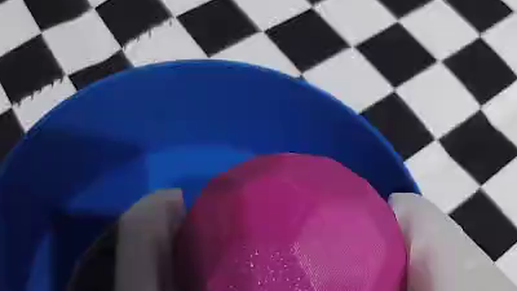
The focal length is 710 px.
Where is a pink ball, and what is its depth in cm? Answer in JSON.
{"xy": [290, 251], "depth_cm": 10.0}
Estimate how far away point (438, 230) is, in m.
0.108
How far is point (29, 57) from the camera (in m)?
0.207
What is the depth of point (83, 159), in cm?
17.5
